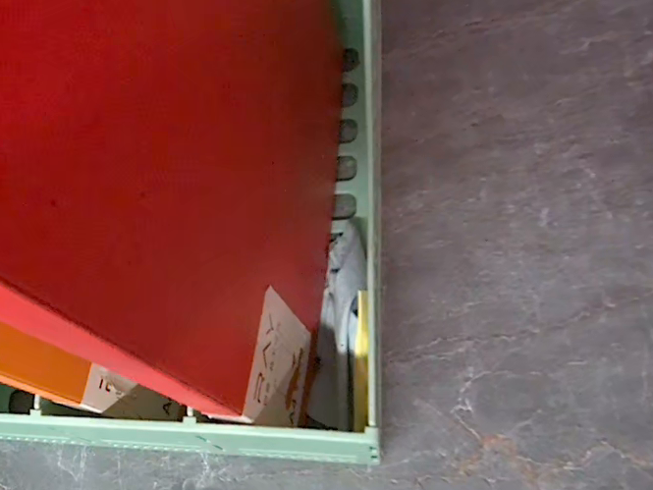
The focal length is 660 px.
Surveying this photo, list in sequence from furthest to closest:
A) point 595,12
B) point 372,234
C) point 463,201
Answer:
point 595,12, point 463,201, point 372,234

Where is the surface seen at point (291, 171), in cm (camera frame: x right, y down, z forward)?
(-2.0, -3.3, 33.5)

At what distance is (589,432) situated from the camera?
1.202 feet

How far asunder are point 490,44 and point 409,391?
204 mm

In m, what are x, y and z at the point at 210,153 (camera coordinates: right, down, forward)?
(-0.044, -0.031, 0.243)

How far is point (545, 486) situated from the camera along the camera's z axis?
358mm

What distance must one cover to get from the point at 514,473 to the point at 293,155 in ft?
0.61

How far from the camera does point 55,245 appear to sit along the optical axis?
0.511 ft

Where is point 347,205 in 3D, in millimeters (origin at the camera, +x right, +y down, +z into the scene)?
(8, -21, 416)

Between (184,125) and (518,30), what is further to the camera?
(518,30)

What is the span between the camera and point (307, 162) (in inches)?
14.09

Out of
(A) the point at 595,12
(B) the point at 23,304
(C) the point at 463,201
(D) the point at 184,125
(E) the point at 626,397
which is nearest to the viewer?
(B) the point at 23,304

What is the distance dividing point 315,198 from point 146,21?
18.7 centimetres

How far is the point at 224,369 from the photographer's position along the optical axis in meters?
0.26

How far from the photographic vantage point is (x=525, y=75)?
0.44 meters

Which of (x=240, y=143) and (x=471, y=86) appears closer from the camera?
(x=240, y=143)

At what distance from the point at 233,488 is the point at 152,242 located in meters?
0.21

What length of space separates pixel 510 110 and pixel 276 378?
0.21m

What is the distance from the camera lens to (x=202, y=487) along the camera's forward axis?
36.6cm

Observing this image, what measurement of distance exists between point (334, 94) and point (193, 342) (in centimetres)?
21.5

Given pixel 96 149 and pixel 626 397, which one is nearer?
pixel 96 149

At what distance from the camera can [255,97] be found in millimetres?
286

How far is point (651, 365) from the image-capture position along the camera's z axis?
376mm
